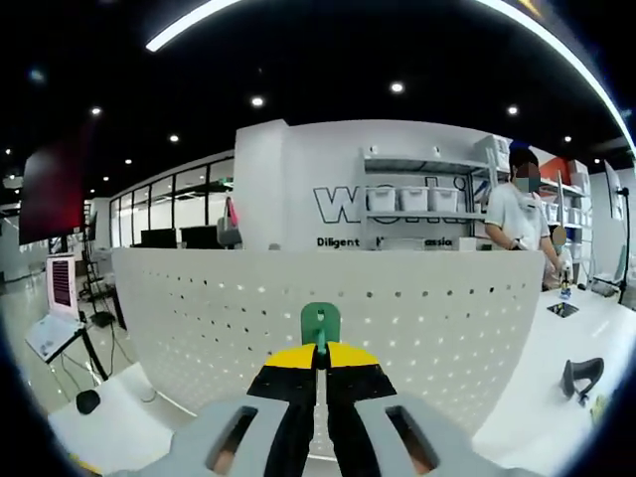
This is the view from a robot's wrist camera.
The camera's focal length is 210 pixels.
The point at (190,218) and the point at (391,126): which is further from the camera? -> The point at (190,218).
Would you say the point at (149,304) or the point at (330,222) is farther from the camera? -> The point at (330,222).
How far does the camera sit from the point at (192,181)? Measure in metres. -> Around 3.51 metres.
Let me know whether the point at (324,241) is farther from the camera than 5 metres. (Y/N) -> N.
